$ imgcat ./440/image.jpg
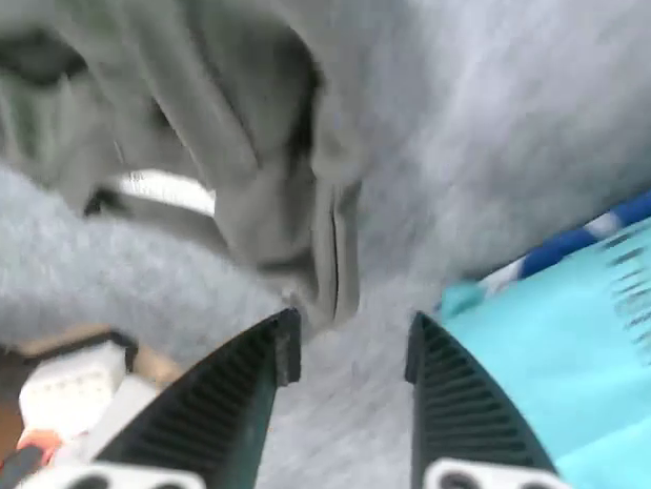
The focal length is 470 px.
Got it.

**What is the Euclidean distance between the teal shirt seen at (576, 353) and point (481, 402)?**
My estimate is 10.6 centimeters.

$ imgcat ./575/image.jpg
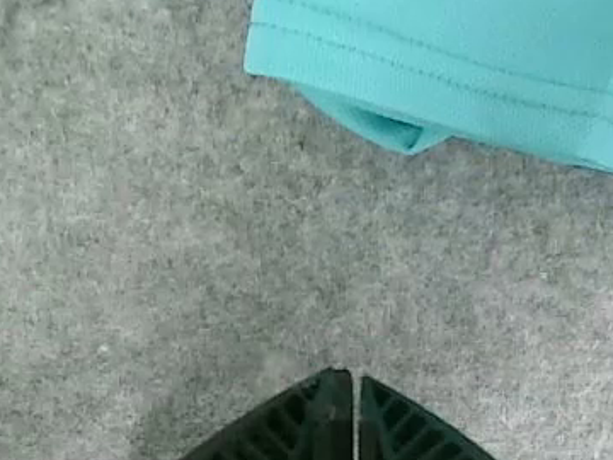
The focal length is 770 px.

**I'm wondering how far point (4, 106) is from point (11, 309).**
It comes to 6.0 centimeters.

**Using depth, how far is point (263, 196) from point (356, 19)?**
Approximately 7.1 centimeters.

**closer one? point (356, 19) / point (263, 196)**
Point (356, 19) is nearer.

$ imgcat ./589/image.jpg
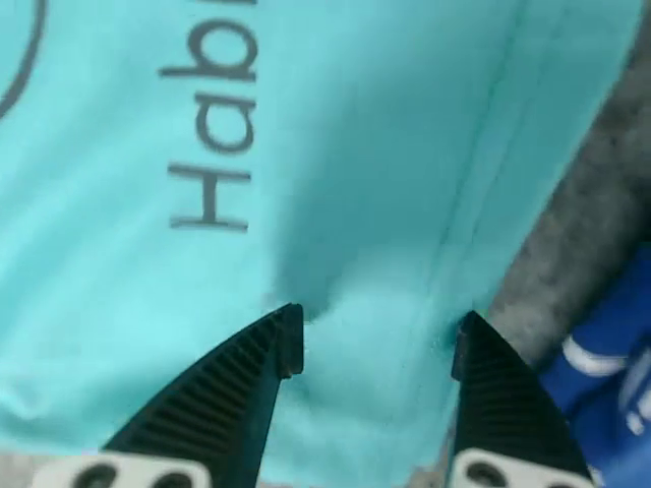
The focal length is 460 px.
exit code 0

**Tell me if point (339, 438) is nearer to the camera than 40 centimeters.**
Yes

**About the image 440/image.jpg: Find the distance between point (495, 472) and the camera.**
Point (495, 472) sits about 7.4 centimeters away.

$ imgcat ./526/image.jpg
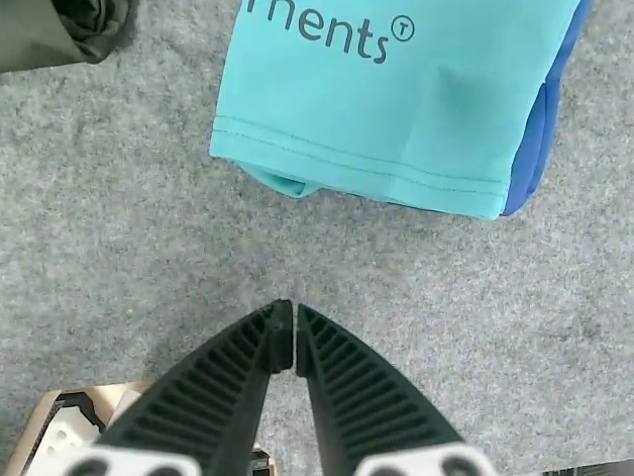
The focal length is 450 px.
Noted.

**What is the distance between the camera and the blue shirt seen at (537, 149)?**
Somewhere near 22.9 centimeters.

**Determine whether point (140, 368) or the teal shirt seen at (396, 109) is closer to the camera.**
The teal shirt seen at (396, 109) is in front.

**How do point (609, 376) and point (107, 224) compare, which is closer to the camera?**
Looks like point (107, 224).

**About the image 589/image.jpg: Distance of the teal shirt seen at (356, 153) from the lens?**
Close to 10.1 centimeters.

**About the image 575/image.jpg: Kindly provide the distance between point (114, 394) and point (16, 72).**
My estimate is 9.9 centimeters.

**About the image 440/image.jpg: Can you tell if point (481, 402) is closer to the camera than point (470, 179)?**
Yes

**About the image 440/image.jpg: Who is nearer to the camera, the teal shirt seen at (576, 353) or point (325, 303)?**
Going with the teal shirt seen at (576, 353).

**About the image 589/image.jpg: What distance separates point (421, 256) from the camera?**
Its depth is about 11.4 centimeters.

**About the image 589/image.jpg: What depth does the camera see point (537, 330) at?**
It's roughly 12.9 centimeters from the lens.

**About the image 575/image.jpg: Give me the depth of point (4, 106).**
I'd estimate 22.8 centimeters.

